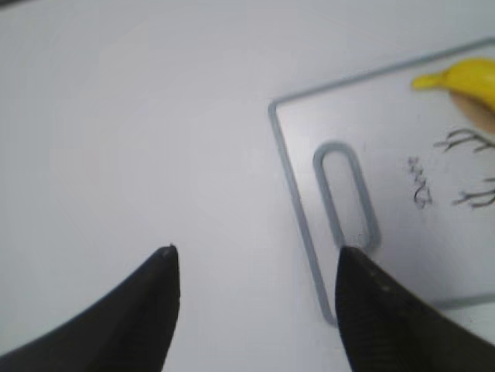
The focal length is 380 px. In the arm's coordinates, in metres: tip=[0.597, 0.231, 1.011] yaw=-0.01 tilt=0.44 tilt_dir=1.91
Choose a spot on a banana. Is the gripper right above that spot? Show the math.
Banana: at (469, 77)
Going straight down, the gripper lands at: (293, 222)
Gap right in the image ≈ 0.146 m
Gap up in the image ≈ 0.123 m
Image right, in the arm's axes = (cos(yaw), sin(yaw)) = (cos(-0.01), sin(-0.01)) = (1.000, -0.010)
Image up, in the arm's axes = (-sin(yaw), cos(yaw)) = (0.010, 1.000)
Move = gap right * image right + gap up * image up = 0.146 * (1.000, -0.010) + 0.123 * (0.010, 1.000) = (0.147, 0.122) m
New position = tip + move = (0.597, 0.231) + (0.147, 0.122) = (0.744, 0.353) m
Distance to move = sqrt(0.147^2 + 0.122^2) = 0.191 m
Lined up (within 0.02 m)? 0.191 >= 0.02, so no
